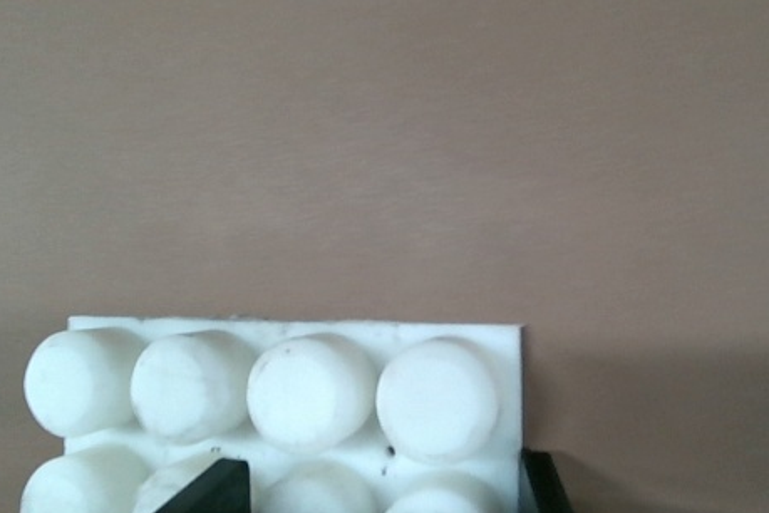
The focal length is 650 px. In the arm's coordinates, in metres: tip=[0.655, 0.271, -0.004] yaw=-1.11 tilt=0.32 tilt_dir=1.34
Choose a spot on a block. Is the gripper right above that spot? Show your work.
Block: at (374, 428)
Where the gripper would land: (385, 478)
Error right in the picture ≈ 0.002 m
Error up in the picture ≈ 0.015 m
Picture right, in the arm's axes = (cos(yaw), sin(yaw)) = (cos(-1.11), sin(-1.11)) = (0.445, -0.896)
Picture up, in the arm's axes = (-sin(yaw), cos(yaw)) = (0.896, 0.445)
Move = error right × picture right + error up × picture up = 0.002 × (0.445, -0.896) + 0.015 × (0.896, 0.445) = (0.014, 0.005) m
New position = tip + move = (0.655, 0.271) + (0.014, 0.005) = (0.669, 0.276) m
Distance to move = √(0.014² + 0.005²) = 0.015 m
Lined up (within 0.02 m)? 0.015 < 0.02, so yes
